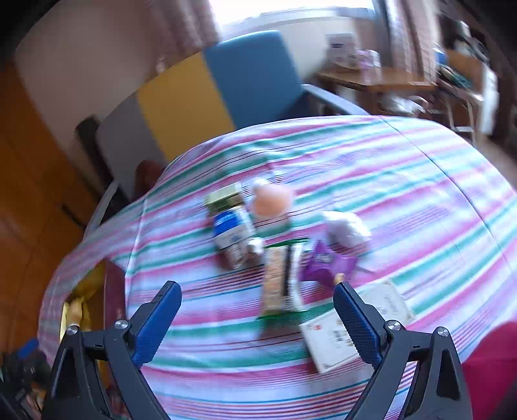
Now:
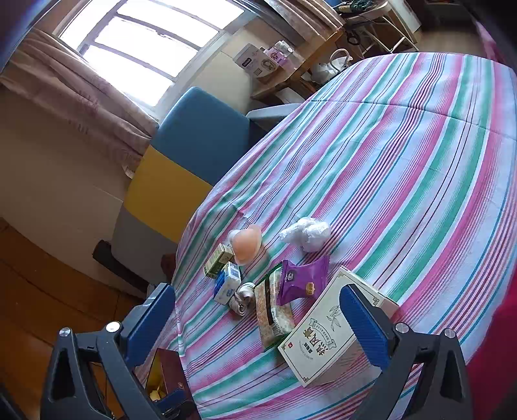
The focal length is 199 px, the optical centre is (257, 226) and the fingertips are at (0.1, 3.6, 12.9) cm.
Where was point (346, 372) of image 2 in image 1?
[340, 369]
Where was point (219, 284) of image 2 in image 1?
[225, 224]
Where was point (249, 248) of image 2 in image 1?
[277, 206]
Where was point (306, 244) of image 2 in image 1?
[344, 236]
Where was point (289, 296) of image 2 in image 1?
[314, 276]
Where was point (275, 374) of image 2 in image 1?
[257, 347]
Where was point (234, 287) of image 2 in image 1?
[243, 236]
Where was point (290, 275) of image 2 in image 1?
[327, 257]
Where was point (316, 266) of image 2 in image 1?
[350, 261]
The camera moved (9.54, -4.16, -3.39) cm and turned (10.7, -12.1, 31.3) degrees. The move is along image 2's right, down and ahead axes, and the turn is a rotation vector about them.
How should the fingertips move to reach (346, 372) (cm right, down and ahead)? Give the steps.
Same point in image 1: (340, 369)
Lens distortion: too large to triangulate
Depth ≈ 13.6 cm
Right of the camera ≈ 8.5 cm
Down from the camera ≈ 14.0 cm
From the fingertips = (right, down, depth) − fingertips = (8.5, 14.0, 13.6) − (0.1, 3.6, 12.9) = (8.4, 10.4, 0.7) cm
Would the fingertips close on that exact spot? no
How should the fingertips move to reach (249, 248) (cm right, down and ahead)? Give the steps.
Same point in image 1: (277, 206)
Lens distortion: small
Without the rotation = (277, 206) rotated by (-10.7, 12.1, -31.3) degrees = (315, 222)
Disparity in x = 315 − 249 = 66 px
Pixels from centre = 315 − 257 = 58 px
Depth = (focal length × move right − pixels from centre × move ahead) ÷ disparity = (199 × 9.54 − 58 × (-3.39)) ÷ 66 = (1898.46 − (-196.62)) ÷ 66 = 2095.08 ÷ 66 = 31.7 cm
Right of the camera ≈ -1.1 cm
Down from the camera ≈ 3.6 cm
From the fingertips = (right, down, depth) − fingertips = (-1.1, 3.6, 31.7) − (0.1, 3.6, 12.9) = (-1.2, 0.0, 18.8) cm
Would the fingertips close on that exact spot? no
